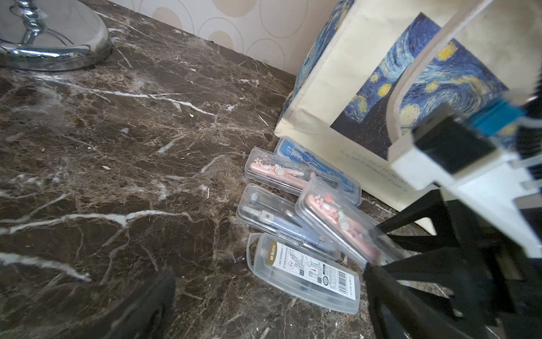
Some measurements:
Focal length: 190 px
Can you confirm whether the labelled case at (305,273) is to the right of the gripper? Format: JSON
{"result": true}
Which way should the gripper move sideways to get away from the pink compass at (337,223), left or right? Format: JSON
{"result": "left"}
